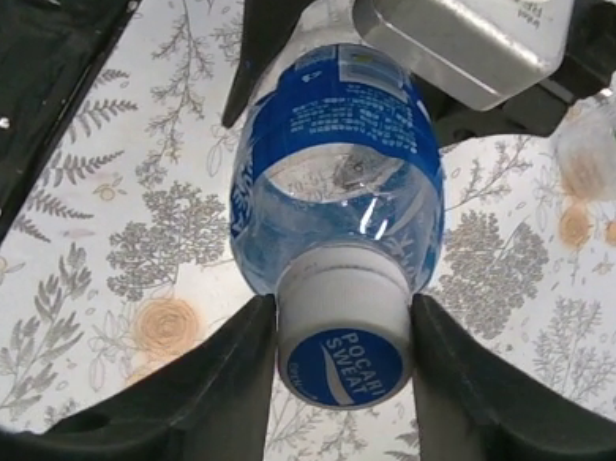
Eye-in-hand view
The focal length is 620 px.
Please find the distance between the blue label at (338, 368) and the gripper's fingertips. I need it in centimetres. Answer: Approximately 2.0 cm
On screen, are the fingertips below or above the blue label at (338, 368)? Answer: Above
